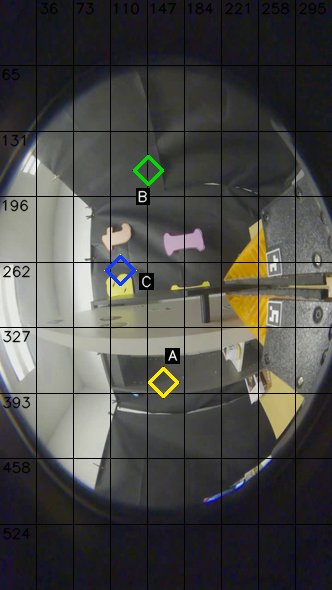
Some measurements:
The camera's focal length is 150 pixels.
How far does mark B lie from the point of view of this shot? 63.8 centimetres
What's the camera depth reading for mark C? 100.5 centimetres
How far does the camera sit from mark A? 55.8 centimetres
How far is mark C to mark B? 71.4 centimetres
